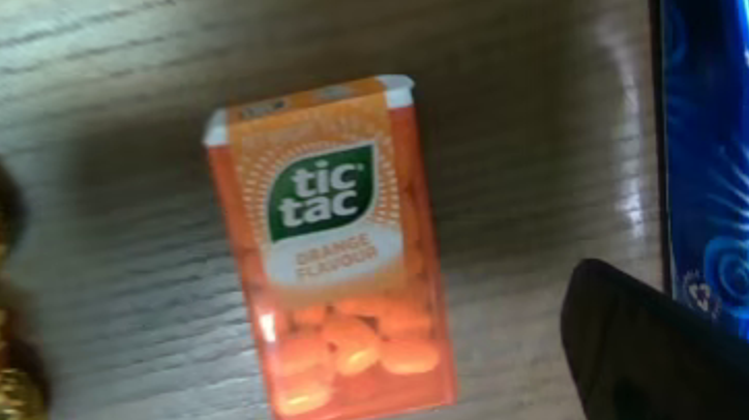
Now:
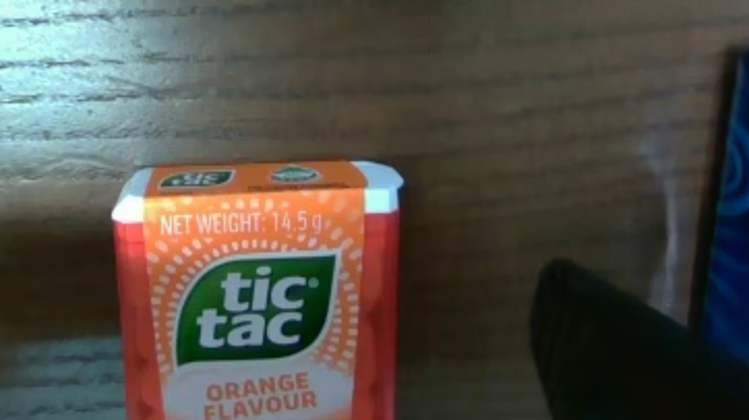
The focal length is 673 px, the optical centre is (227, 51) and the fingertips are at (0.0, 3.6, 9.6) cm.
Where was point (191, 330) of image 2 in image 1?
[277, 215]
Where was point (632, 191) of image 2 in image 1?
[597, 62]
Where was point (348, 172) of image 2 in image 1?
[372, 84]
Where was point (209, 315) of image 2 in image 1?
[288, 203]
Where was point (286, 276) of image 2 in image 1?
[339, 165]
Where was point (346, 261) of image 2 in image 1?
[381, 147]
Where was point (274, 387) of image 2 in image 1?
[344, 248]
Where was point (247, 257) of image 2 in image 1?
[308, 156]
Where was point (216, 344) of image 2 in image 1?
[296, 223]
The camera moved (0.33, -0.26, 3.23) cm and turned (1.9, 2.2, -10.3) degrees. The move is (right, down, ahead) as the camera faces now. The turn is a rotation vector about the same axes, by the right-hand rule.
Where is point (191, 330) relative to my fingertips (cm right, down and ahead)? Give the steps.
In image 1: (277, 215)
Lens distortion: small
Without the rotation = (277, 215) rotated by (-1.9, -2.2, 10.3) degrees = (219, 243)
Parallax in y = 243 - 330 = -87 px
Pixels from centre = 243 - 51 = 192 px
Depth = (focal length * move down - pixels from centre * move ahead) / parallax = (673 * (-0.26) - 192 * 3.23) / (-87) = (-174.98 - 620.16) / (-87) = -795.14 / (-87) = 9.1 cm
Right of the camera = (x - centre x) * depth / focal length = (191 - 227) * 9.1 / 673 = -0.5 cm
Down from the camera = (y - centre y) * depth / focal length = (330 - 51) * 9.1 / 673 = 3.8 cm
From the fingertips = (right, down, depth) - fingertips = (-0.5, 3.8, 9.1) - (0.0, 3.6, 9.6) = (-0.5, 0.2, -0.5) cm
Would closing now pinch that exact spot? yes
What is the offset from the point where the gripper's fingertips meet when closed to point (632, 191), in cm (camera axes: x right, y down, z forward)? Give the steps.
In image 1: (597, 62)
Lens distortion: small
Without the rotation = (597, 62) rotated by (-1.9, -2.2, 10.3) degrees = (555, 146)
Parallax in x = 555 - 632 = -77 px
Pixels from centre = 555 - 227 = 328 px
Depth = (focal length * move right - pixels from centre * move ahead) / parallax = (673 * 0.33 - 328 * 3.23) / (-77) = (222.09 - 1059.44) / (-77) = -837.35 / (-77) = 10.9 cm
Right of the camera = (x - centre x) * depth / focal length = (632 - 227) * 10.9 / 673 = 6.6 cm
Down from the camera = (y - centre y) * depth / focal length = (191 - 51) * 10.9 / 673 = 2.3 cm
From the fingertips = (right, down, depth) - fingertips = (6.6, 2.3, 10.9) - (0.0, 3.6, 9.6) = (6.6, -1.3, 1.3) cm
Would closing now pinch that exact spot? no
